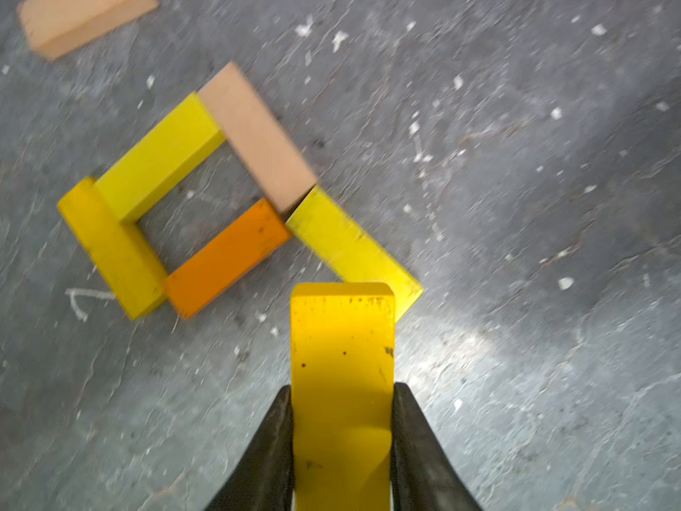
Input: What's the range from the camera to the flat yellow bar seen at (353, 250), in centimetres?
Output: 17
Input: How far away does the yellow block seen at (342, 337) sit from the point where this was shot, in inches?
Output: 3
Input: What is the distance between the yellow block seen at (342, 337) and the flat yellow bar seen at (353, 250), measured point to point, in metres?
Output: 0.10
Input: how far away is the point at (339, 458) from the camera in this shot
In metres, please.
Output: 0.08
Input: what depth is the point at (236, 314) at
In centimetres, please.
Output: 20
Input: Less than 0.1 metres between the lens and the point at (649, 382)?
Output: no
